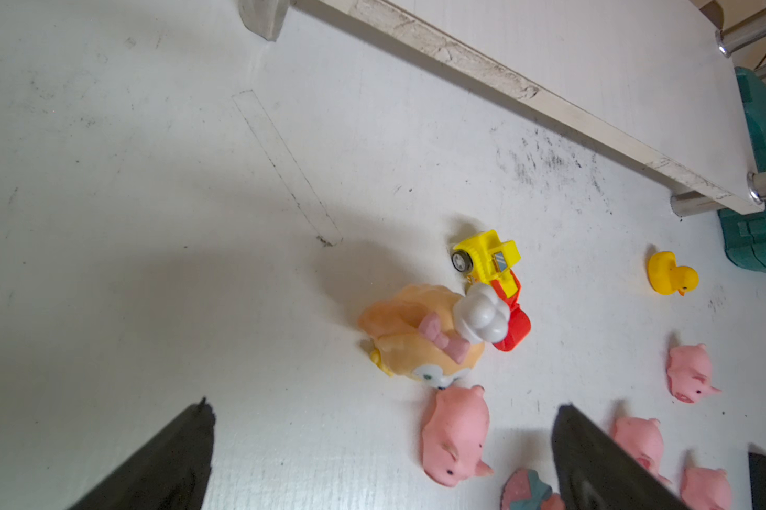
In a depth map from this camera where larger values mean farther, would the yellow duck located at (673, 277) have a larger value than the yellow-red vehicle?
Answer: Yes.
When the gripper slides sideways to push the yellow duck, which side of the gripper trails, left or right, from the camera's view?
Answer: Left.
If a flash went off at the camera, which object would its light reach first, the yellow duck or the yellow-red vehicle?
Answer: The yellow-red vehicle.
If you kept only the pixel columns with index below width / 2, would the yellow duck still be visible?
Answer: No.
